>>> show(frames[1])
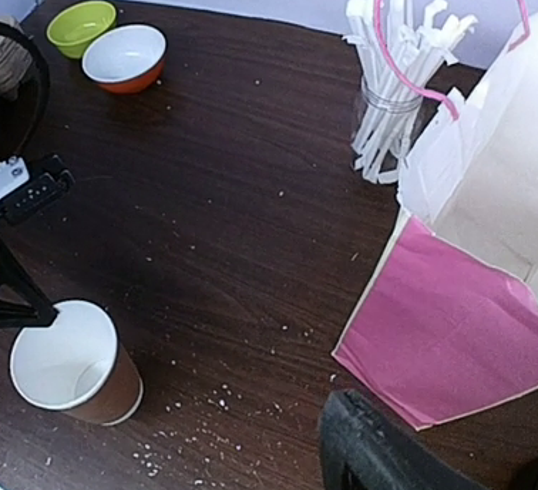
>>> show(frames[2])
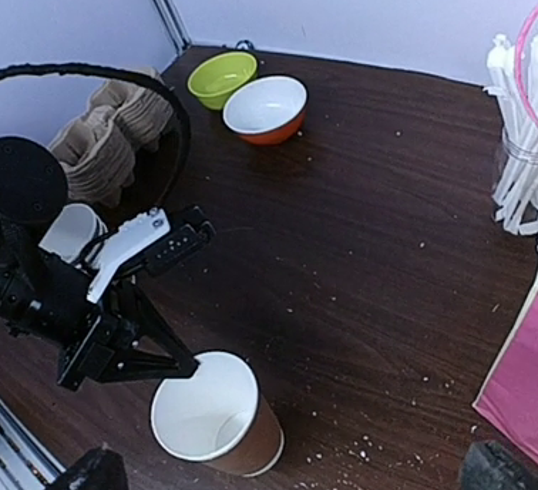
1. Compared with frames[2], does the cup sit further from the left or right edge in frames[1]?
Right
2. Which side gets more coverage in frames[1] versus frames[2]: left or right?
Right
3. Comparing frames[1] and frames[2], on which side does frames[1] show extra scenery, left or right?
Right
